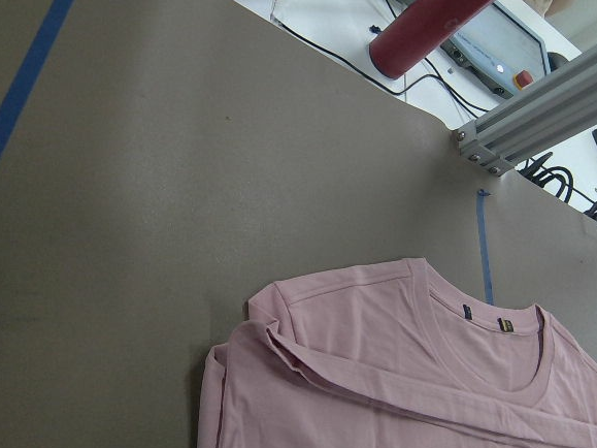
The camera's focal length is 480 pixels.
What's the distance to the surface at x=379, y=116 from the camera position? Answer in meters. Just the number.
0.446
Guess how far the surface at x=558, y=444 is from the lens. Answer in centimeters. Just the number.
41.2
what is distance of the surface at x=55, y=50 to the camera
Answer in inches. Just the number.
11.1
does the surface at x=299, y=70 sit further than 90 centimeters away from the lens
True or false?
False
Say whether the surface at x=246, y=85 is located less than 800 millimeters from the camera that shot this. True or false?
True
